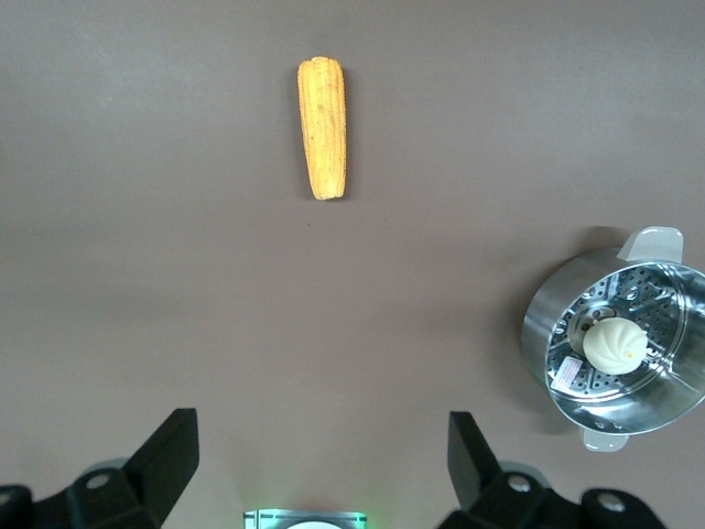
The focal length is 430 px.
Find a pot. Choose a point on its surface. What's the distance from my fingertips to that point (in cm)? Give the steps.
Where the fingertips would meet: pixel (327, 421), depth ≈ 16.4 cm
Pot: pixel (640, 281), depth ≈ 57.9 cm
Ahead = object depth - fingertip depth = 57.9 - 16.4 = 41.5 cm
Right of the fingertips ≈ 40.2 cm
Down from the fingertips ≈ -3.9 cm
Straight-line distance = √(ahead² + right² + down²) = √(41.5² + 40.2² + (-3.9)²) = 57.9 cm
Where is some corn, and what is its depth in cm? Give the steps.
Pixel: (322, 90)
Edge pixels: (319, 57), (328, 198)
Span in the image = √((328 - 319)² + (198 - 57)²) = 141 px
Actual span ≈ 15.2 cm
Depth = focal length × actual span / span in the image = 430 × 15.2 / 141 = 46.4 cm
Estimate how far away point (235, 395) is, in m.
0.61
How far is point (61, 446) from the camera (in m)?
0.63
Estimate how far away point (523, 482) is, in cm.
10.4
